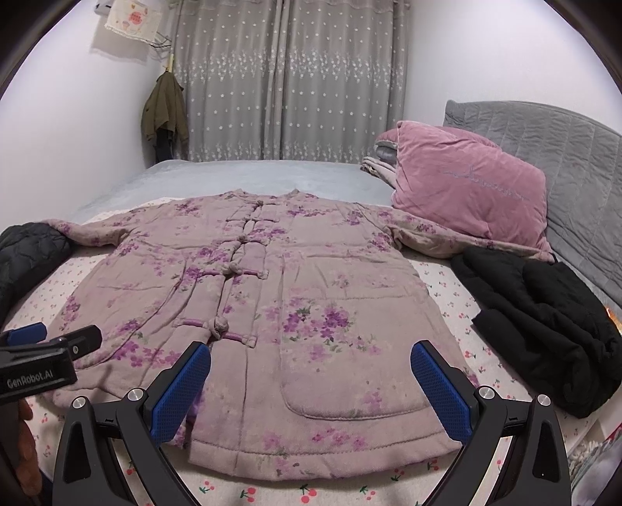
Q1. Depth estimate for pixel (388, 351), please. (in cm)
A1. around 22.4 centimetres

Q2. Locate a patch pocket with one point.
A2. (350, 389)

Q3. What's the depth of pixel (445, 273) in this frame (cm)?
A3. around 41.9 centimetres

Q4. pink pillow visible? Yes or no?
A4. yes

